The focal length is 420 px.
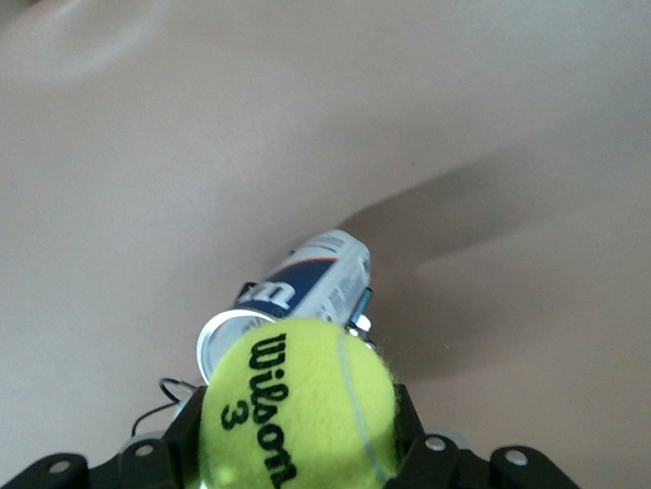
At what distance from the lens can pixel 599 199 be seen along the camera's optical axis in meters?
0.371

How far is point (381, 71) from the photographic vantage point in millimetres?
379

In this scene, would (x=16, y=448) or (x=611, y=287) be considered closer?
(x=611, y=287)

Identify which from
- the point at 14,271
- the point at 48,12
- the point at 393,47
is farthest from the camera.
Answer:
the point at 14,271

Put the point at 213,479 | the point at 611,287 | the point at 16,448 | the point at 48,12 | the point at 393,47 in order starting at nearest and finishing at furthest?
the point at 213,479, the point at 393,47, the point at 611,287, the point at 48,12, the point at 16,448

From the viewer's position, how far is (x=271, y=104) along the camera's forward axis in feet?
1.369

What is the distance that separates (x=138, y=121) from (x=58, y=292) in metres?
0.309

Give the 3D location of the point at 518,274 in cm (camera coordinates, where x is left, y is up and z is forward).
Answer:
(-19.3, -3.0, 41.7)

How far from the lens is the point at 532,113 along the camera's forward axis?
35.9 cm

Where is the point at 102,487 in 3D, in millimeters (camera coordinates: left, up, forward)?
(55, -60, 103)

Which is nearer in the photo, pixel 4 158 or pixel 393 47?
pixel 393 47

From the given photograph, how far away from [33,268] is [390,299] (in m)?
0.511

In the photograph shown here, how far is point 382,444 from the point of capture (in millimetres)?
112

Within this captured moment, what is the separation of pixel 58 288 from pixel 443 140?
0.562 metres

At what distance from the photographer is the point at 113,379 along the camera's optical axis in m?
0.650

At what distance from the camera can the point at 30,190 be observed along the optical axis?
545 mm

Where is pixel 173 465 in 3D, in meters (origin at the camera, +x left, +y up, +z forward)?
(0.042, -0.061, 0.115)

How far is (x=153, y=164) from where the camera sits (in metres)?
0.479

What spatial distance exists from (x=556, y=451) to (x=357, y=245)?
0.359 meters

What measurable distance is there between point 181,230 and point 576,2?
44.4 cm

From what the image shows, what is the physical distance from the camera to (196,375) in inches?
23.42

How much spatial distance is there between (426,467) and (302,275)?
196 mm

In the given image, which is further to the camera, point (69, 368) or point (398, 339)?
point (69, 368)
